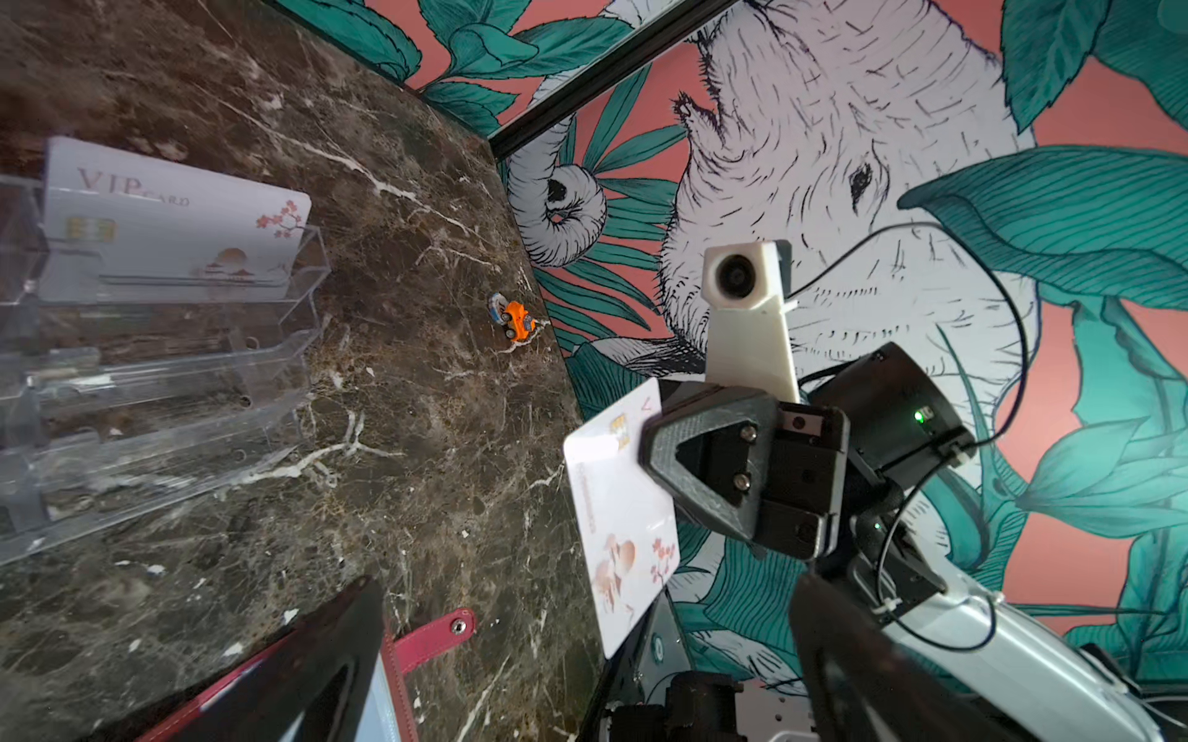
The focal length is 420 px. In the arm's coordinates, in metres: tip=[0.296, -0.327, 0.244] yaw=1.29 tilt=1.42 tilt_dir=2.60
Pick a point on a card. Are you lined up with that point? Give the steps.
Card: pixel (620, 503)
Spot straight below the gripper: (110, 694)
Offset right in the image ~ 0.042 m
Offset up in the image ~ 0.043 m
Image right, in the arm's axes = (cos(yaw), sin(yaw)) = (cos(1.29), sin(1.29)) = (0.277, 0.961)
Image up, in the arm's axes = (-sin(yaw), cos(yaw)) = (-0.961, 0.277)
Move = offset right * image right + offset up * image up = 0.042 * (0.277, 0.961) + 0.043 * (-0.961, 0.277) = (-0.030, 0.052) m
Goal = tip + move = (0.296, -0.327) + (-0.030, 0.052) = (0.266, -0.275) m
Length of the move = sqrt((-0.030)**2 + 0.052**2) = 0.060 m
Lined up (within 0.02 m)? 0.060 >= 0.02, so no
